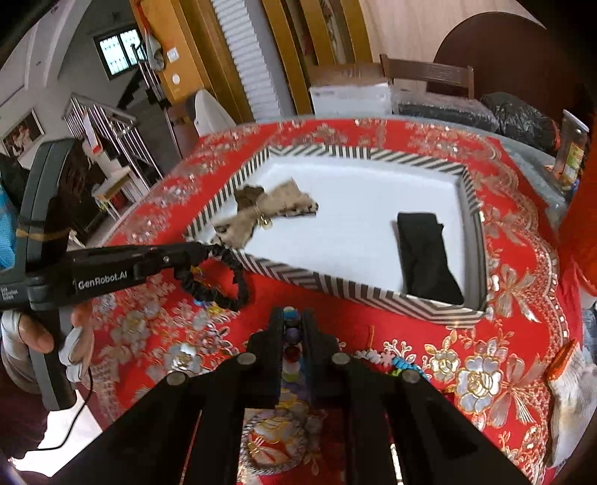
[INFO] nearer to lens (pixel [330, 194] / pixel [402, 76]): Pixel [330, 194].
[INFO] nearer to lens (pixel [168, 147] / pixel [246, 266]): Pixel [246, 266].
[INFO] nearer to lens (pixel [132, 291] / pixel [163, 138]): Pixel [132, 291].
[INFO] depth to pixel [120, 208]: 99.6 inches.
[INFO] Distance (pixel [402, 76], pixel [163, 138]): 119.9 inches.
[INFO] pixel [330, 194]–pixel [168, 147] distance: 116.2 inches.
[INFO] spatial distance pixel [246, 266] to pixel [132, 291]: 7.8 inches.
